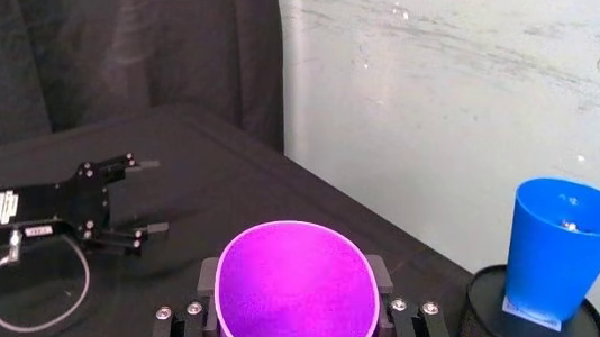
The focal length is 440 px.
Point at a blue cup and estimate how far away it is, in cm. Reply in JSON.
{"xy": [561, 246], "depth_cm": 26.4}
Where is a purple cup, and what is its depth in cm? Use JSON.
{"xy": [297, 289], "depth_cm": 16.8}
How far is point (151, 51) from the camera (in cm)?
85.3
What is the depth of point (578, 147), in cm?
58.7
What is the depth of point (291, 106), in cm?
113.5
